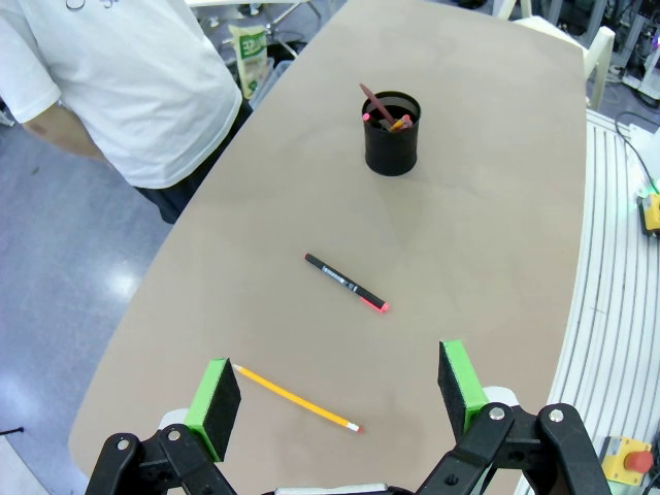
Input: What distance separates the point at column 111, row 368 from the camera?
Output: Around 48.5 centimetres
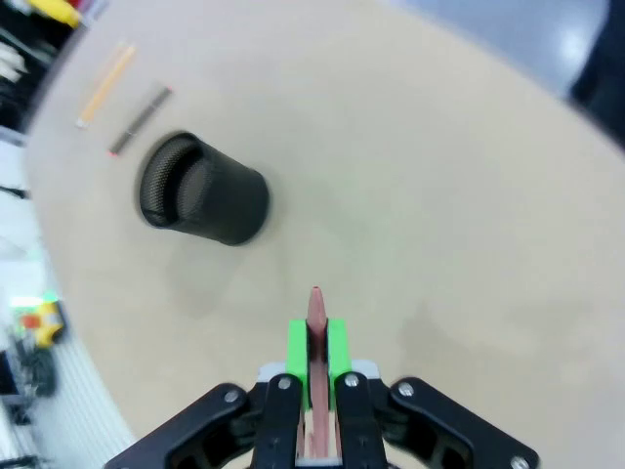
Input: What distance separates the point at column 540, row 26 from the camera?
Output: Around 109.3 centimetres
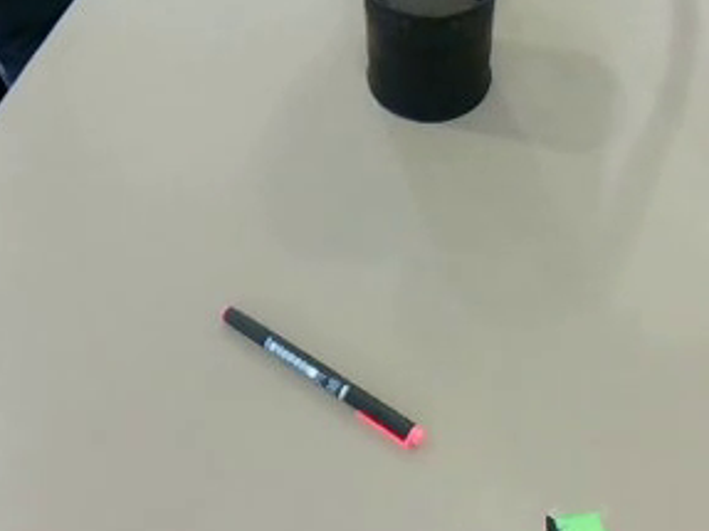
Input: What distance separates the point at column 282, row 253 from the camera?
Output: Around 53.5 centimetres
